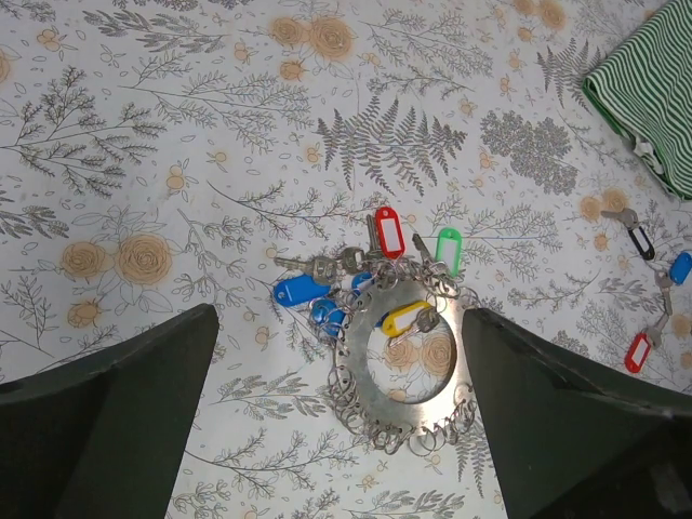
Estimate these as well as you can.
> Which way, left or right, should the view swing so the shot moves off the yellow-tagged key at x=402, y=318 and onto the blue-tagged key at x=296, y=291?
Left
> Which piece, right or left, would the blue-tagged key at x=296, y=291 land in if the picture were sliced top to bottom at a point between the blue-tagged key at x=296, y=291 and the yellow-tagged key at x=402, y=318?
Left
